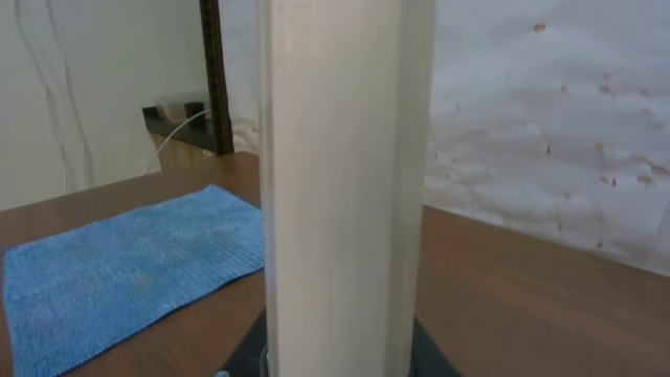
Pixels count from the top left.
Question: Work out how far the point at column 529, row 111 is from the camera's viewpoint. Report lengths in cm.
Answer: Its depth is about 40.3cm.

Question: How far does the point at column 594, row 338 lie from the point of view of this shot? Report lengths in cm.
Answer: Around 28.1cm.

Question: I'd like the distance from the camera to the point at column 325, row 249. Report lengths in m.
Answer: The point at column 325, row 249 sits about 0.055m away.

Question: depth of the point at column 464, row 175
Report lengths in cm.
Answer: Somewhere near 48.1cm.

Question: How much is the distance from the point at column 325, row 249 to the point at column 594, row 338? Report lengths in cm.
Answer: Best guess: 33.3cm.

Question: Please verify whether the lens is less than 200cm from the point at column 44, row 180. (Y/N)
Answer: Y

